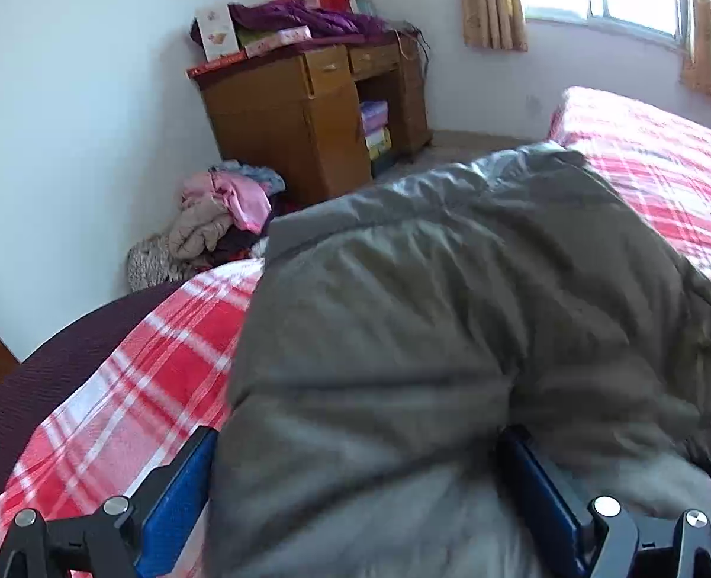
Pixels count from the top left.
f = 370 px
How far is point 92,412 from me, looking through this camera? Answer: Roughly 0.177m from the viewpoint.
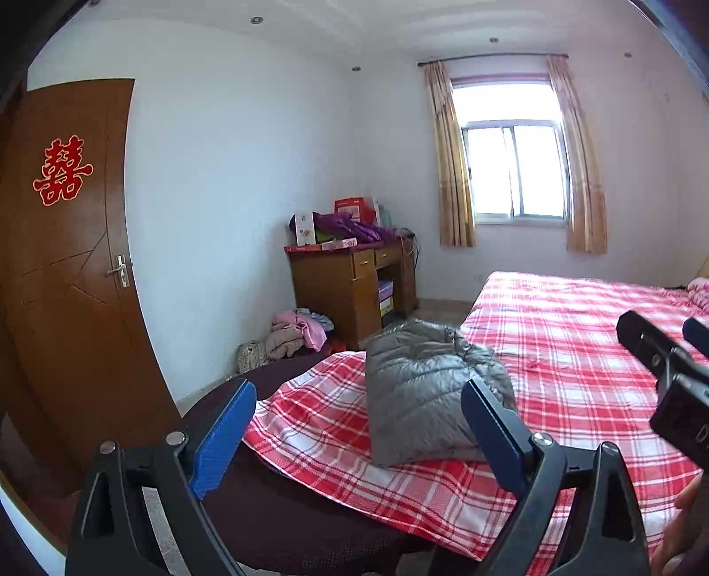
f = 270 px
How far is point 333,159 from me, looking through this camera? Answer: Roughly 2.272m from the viewpoint.
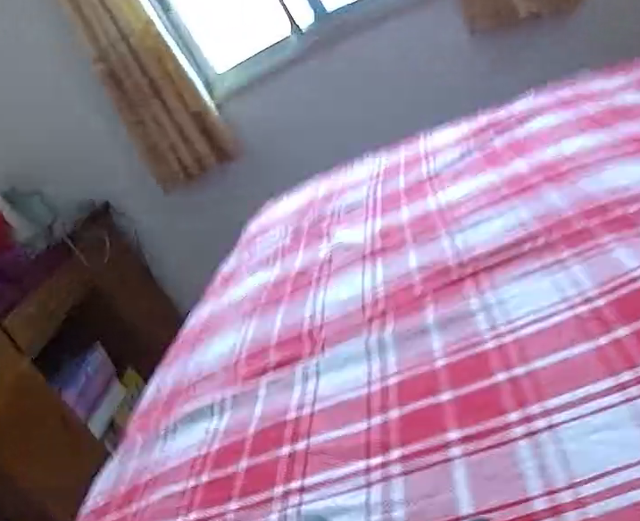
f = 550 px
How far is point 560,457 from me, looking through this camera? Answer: Roughly 0.257m from the viewpoint.
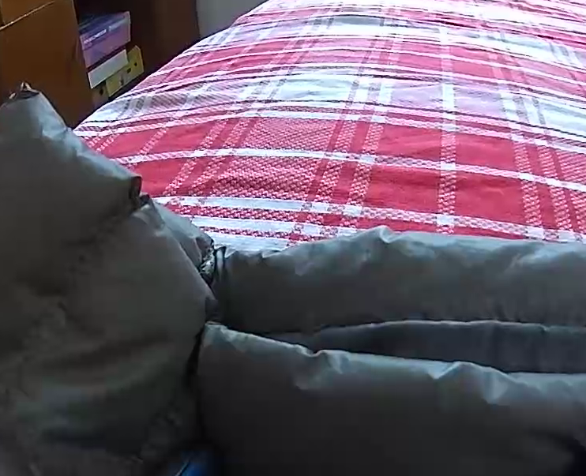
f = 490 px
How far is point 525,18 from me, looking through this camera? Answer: Roughly 0.495m from the viewpoint.
